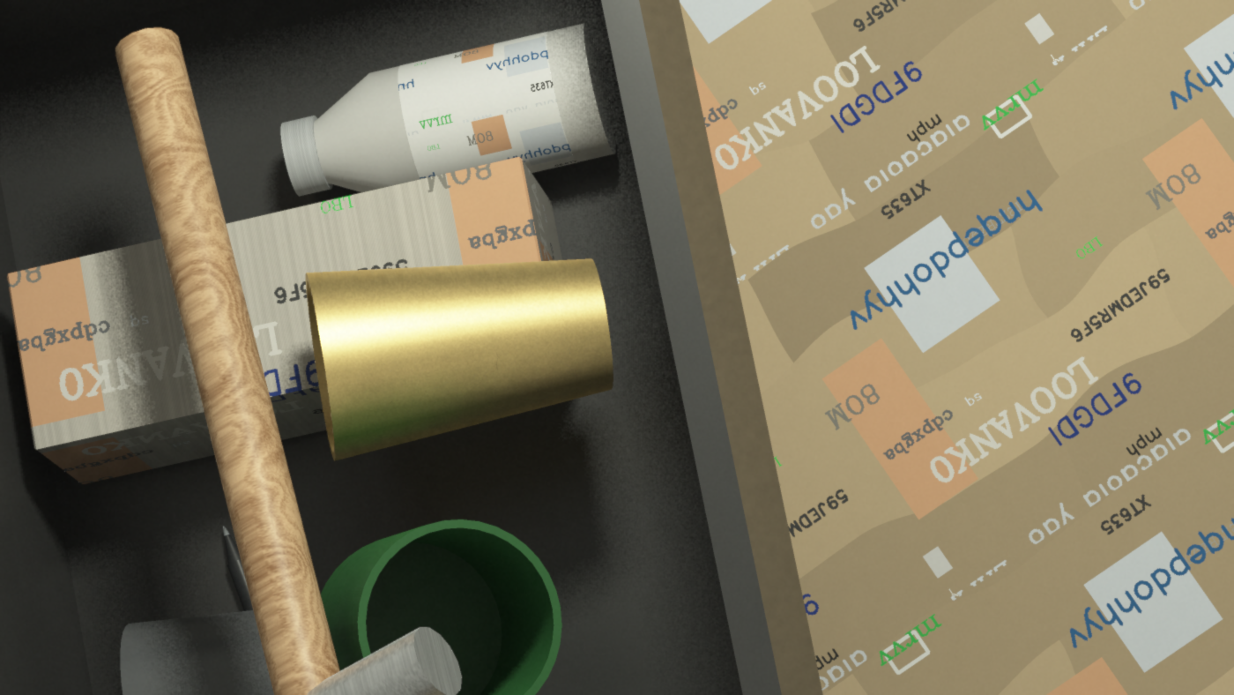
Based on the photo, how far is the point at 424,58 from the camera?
199.1 cm

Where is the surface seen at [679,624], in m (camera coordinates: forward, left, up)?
(1.940, -0.024, -0.109)

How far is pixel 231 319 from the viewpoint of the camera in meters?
1.821

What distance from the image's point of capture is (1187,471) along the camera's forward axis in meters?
1.923

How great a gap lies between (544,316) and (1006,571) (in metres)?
0.224

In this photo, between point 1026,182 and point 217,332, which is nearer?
point 217,332

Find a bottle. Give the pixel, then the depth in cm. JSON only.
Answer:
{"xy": [459, 115], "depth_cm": 193.1}

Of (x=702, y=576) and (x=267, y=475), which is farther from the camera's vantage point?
(x=702, y=576)

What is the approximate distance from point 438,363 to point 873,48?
252mm

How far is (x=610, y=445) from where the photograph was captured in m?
1.955

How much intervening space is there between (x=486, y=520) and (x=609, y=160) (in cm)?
15.2

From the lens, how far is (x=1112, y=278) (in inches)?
76.35

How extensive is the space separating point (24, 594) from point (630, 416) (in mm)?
250

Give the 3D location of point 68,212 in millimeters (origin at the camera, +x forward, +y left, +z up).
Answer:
(2003, 223, 55)

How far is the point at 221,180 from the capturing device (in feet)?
6.547

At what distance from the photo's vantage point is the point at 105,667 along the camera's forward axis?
197.1 cm

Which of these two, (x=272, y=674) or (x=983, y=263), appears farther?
(x=983, y=263)

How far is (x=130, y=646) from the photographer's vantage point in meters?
1.899
